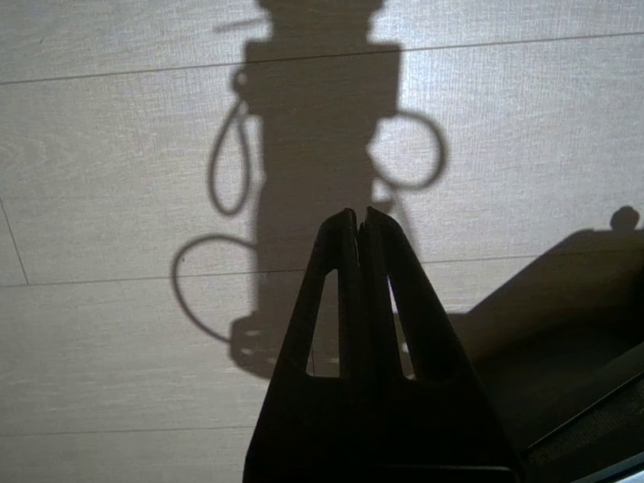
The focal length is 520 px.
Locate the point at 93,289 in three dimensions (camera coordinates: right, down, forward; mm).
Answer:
(-231, 49, 521)

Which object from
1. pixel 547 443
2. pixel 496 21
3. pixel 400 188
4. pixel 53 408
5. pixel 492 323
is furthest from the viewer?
pixel 53 408

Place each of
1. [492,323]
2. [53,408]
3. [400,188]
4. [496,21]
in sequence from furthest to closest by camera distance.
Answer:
[53,408], [492,323], [400,188], [496,21]

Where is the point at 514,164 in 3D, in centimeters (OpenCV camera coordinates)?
(17.1, -6.9, 46.4)

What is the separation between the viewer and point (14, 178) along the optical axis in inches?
18.72

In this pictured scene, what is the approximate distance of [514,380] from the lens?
18.44 inches

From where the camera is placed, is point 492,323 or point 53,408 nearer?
point 492,323

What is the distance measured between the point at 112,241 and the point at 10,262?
111 mm

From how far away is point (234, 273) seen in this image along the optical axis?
20.07 inches

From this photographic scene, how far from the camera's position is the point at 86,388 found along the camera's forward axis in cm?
57.4

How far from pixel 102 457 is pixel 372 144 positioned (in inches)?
19.29

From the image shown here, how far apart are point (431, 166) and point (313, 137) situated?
0.11 meters

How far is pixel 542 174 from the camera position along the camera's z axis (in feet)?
1.53

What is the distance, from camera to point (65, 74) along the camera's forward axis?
1.439ft

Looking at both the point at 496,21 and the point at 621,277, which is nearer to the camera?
the point at 496,21

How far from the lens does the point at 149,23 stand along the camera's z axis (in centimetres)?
42.2

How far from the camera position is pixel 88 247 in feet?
1.65

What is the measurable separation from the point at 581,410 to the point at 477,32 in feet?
0.96

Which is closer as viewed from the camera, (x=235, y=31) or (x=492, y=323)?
(x=235, y=31)

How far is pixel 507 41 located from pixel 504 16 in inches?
0.78

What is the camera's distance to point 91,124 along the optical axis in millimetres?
455

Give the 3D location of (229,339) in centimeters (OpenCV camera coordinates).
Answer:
(-9.7, 10.3, 54.1)

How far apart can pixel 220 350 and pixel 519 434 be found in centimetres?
30.8
